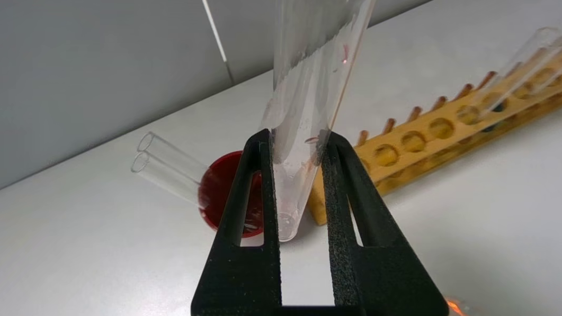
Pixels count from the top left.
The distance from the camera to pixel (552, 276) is 34.4 centimetres.
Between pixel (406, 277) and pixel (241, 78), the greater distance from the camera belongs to pixel (241, 78).
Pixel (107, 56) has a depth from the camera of 34.8 centimetres.
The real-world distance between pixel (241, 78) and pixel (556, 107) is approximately 38.7 centimetres.
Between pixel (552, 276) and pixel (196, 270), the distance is 35.9 centimetres.
